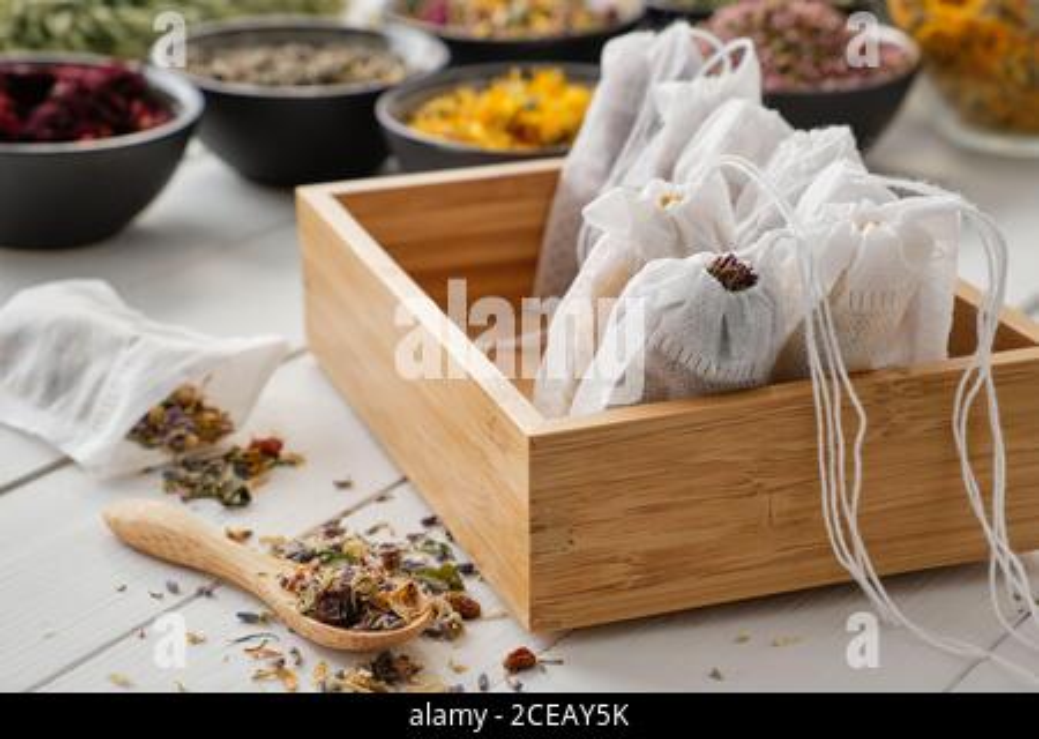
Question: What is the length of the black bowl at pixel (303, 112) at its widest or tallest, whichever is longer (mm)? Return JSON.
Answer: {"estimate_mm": 106}

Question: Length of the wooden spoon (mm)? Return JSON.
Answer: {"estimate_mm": 97}

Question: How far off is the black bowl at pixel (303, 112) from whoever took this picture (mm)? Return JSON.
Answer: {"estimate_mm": 1117}

